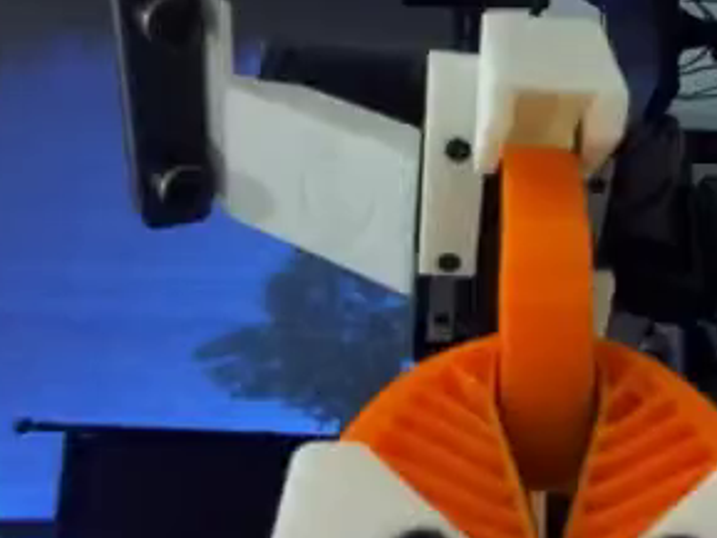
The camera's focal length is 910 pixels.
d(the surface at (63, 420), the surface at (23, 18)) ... 133 cm
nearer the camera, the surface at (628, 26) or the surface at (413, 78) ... the surface at (413, 78)
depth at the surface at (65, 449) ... 162 cm
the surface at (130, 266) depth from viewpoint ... 281 cm
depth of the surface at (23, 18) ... 316 cm
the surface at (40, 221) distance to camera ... 288 cm
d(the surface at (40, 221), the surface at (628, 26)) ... 226 cm
